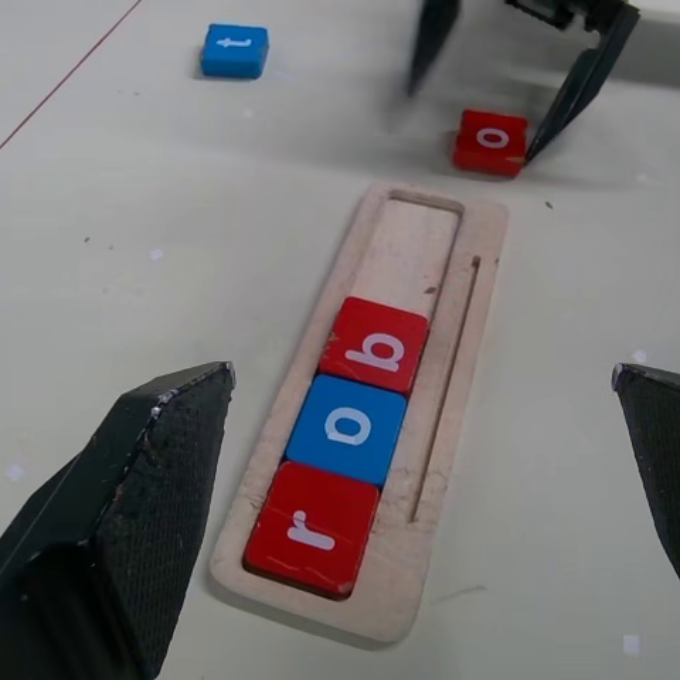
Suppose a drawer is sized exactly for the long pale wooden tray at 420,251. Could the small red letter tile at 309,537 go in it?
yes

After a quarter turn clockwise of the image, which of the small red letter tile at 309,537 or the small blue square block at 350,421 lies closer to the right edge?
the small blue square block

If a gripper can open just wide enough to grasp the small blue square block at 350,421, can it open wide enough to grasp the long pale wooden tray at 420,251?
no

